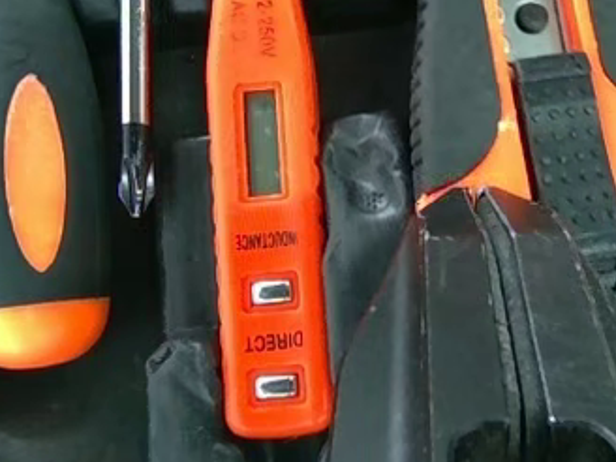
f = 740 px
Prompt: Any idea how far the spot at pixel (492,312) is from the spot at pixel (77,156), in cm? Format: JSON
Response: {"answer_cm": 8.1}

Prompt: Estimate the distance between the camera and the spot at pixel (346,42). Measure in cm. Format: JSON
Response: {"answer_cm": 13.2}

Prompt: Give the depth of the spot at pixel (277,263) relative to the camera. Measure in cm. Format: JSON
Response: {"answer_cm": 11.7}

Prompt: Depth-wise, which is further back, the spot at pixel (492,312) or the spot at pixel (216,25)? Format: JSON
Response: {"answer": "spot at pixel (216,25)"}

